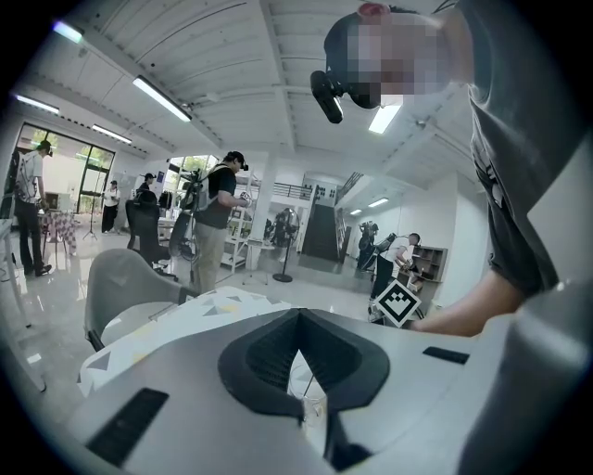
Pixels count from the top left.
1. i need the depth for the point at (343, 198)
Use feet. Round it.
12
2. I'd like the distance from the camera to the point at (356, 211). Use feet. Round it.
13
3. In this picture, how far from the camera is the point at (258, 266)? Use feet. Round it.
10
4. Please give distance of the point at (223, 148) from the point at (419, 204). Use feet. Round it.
16
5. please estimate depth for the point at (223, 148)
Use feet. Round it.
9
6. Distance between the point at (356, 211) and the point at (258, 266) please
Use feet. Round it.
10
